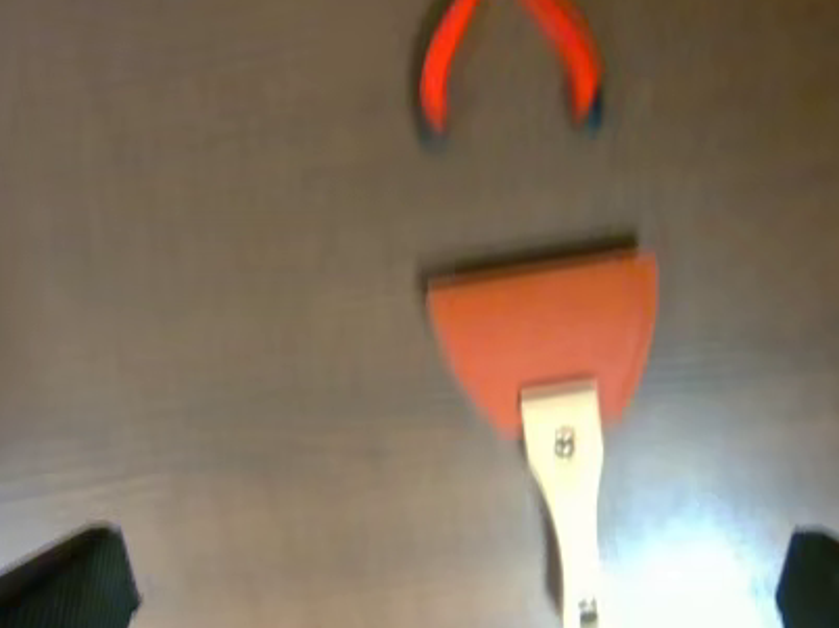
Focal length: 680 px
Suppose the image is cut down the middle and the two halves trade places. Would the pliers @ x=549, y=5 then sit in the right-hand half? no
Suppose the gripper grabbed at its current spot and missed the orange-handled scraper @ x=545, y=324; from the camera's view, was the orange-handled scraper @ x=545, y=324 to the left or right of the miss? right
